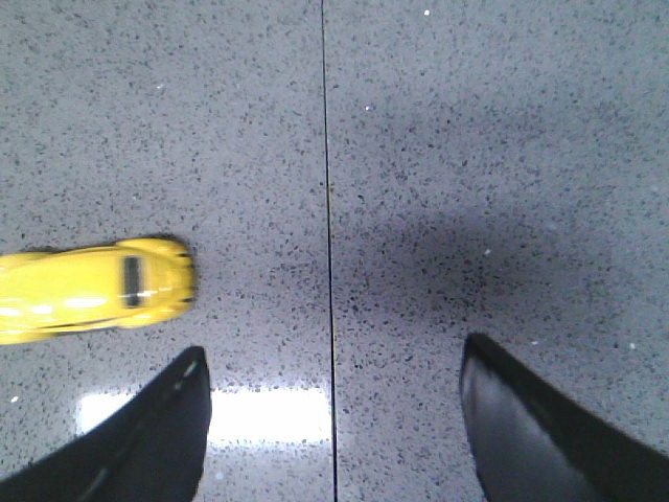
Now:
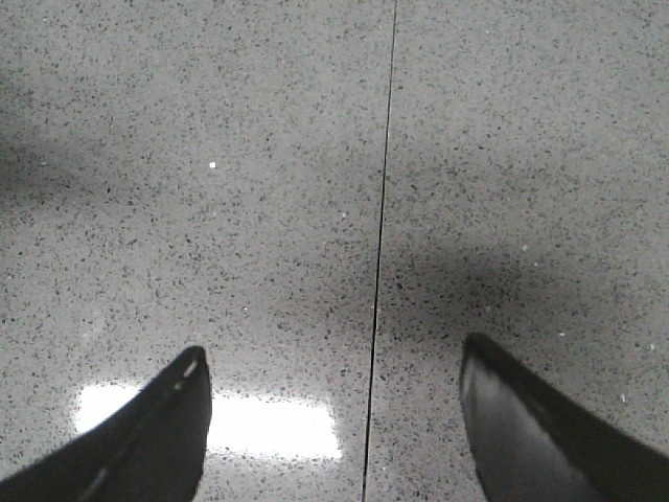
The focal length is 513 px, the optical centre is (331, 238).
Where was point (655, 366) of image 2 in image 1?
[637, 366]
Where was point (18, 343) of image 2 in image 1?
out of view
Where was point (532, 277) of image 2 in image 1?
[498, 283]
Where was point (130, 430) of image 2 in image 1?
on the gripper
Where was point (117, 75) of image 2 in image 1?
[20, 103]
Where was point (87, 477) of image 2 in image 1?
on the gripper
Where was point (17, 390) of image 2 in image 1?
out of view
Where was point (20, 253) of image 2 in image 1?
out of view
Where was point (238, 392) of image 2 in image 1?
hidden
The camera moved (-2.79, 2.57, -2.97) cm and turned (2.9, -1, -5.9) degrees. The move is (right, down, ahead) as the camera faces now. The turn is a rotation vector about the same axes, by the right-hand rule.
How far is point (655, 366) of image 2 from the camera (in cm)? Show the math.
Match in image 1: (637, 366)
Lens distortion: small
With the camera's turn undone = (637, 366) rotated by (-2.9, 1, 5.9) degrees = (638, 428)
Shift in y = 428 − 366 = 62 px
Pixels from centre = 428 − 238 = 190 px
Depth = (focal length × move down − pixels from centre × move ahead) / shift = (513 × 2.57 − 190 × (-2.97)) / 62 = (1318.41 − (-564.3)) / 62 = 1882.71 / 62 = 30.4 cm
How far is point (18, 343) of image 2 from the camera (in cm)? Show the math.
Match in image 1: out of view, so can't triangulate
Depth by eye ≈ 31.2 cm
